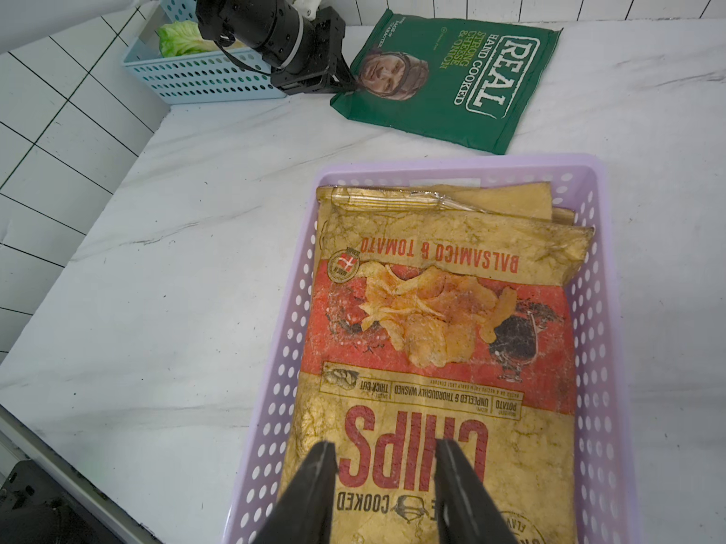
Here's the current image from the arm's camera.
1. aligned with the CHIPS bag at pixel x=438, y=350 within 5 cm?
[a] No
[b] Yes
[a]
2. The distance from the gripper fingertips to the basket at pixel x=606, y=499 is what?
[a] 12 cm
[b] 19 cm
[c] 8 cm
[b]
3. How far forward along the gripper's axis does the CHIPS bag at pixel x=438, y=350 sit relative to the gripper's fingertips?
[a] 14 cm
[b] 4 cm
[c] 6 cm
[d] 9 cm
[a]
